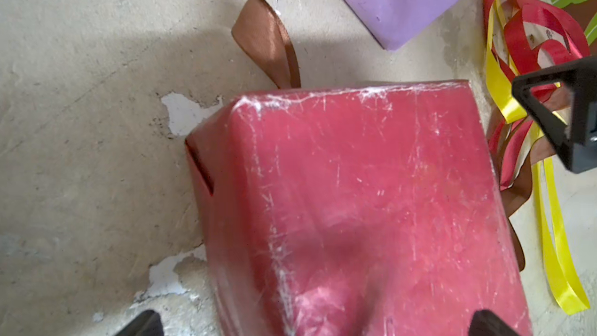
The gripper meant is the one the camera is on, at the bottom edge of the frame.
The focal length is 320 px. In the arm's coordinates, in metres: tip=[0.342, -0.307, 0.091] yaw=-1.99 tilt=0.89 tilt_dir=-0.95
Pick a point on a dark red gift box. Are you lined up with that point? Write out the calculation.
Dark red gift box: at (356, 222)
Going straight down, the gripper lands at: (317, 328)
Gap right in the image ≈ 0.015 m
Gap up in the image ≈ 0.030 m
Image right, in the arm's axes = (cos(yaw), sin(yaw)) = (cos(-1.99), sin(-1.99)) = (-0.407, -0.913)
Image up, in the arm's axes = (-sin(yaw), cos(yaw)) = (0.913, -0.407)
Move = gap right * image right + gap up * image up = 0.015 * (-0.407, -0.913) + 0.030 * (0.913, -0.407) = (0.021, -0.026) m
New position = tip + move = (0.342, -0.307) + (0.021, -0.026) = (0.363, -0.333) m
Length of the move = sqrt(0.021^2 + (-0.026)^2) = 0.033 m
Lined up (within 0.02 m)? 0.033 >= 0.02, so no
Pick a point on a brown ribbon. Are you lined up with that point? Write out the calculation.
Brown ribbon: at (262, 38)
Going straight down, the gripper lands at: (317, 328)
Gap right in the image ≈ -0.003 m
Gap up in the image ≈ 0.124 m
Image right, in the arm's axes = (cos(yaw), sin(yaw)) = (cos(-1.99), sin(-1.99)) = (-0.407, -0.913)
Image up, in the arm's axes = (-sin(yaw), cos(yaw)) = (0.913, -0.407)
Move = gap right * image right + gap up * image up = -0.003 * (-0.407, -0.913) + 0.124 * (0.913, -0.407) = (0.114, -0.048) m
New position = tip + move = (0.342, -0.307) + (0.114, -0.048) = (0.456, -0.355) m
Length of the move = sqrt(0.114^2 + (-0.048)^2) = 0.124 m
Lined up (within 0.02 m)? 0.124 >= 0.02, so no
